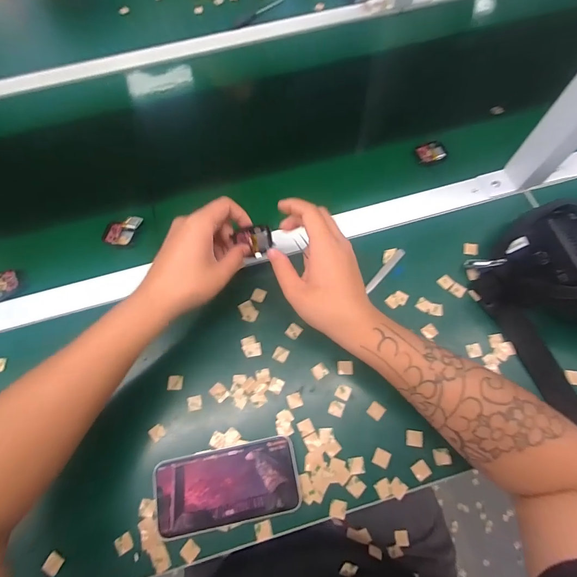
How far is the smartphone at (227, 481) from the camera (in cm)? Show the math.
Edges: (156, 502), (297, 470)
Physical span across the view: about 15.0 cm
Span in pixels = sqrt((297 - 156)^2 + (502 - 470)^2) = 145 px
Focal length: about 340 px
Distance = focal length * physical span / span in pixels = 340 * 15.0 / 145 = 35.2 cm
